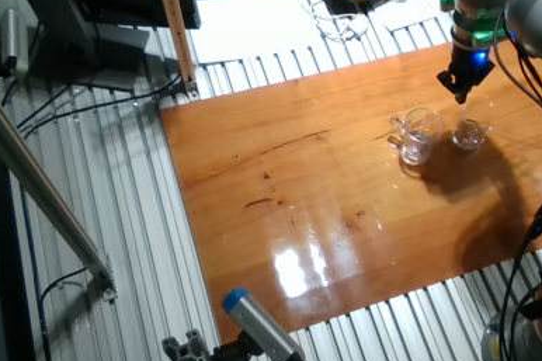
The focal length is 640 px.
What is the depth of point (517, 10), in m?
0.929
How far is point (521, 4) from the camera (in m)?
0.918
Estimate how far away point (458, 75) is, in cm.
126.7
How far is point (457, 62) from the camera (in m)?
1.238
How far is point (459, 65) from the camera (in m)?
1.246
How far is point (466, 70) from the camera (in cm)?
125.5
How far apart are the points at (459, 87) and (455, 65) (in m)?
0.066
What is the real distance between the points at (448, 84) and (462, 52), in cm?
8.3
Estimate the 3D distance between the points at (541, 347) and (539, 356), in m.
0.021
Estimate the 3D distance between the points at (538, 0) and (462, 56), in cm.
33.5
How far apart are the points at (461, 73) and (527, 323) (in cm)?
50.9
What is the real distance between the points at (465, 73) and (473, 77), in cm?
3.5
